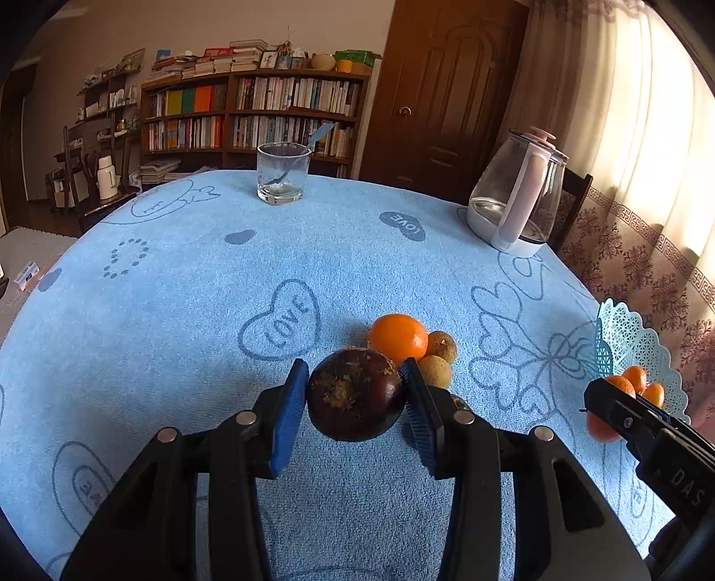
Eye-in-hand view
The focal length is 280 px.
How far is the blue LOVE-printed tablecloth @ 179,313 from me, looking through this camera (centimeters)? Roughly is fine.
approx. 18 cm
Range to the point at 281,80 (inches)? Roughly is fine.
approx. 47 in
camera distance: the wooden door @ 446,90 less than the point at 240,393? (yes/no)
no
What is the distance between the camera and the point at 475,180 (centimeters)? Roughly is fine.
approx. 163 cm
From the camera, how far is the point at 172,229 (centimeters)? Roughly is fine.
approx. 26 cm
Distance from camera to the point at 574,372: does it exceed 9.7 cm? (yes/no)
yes
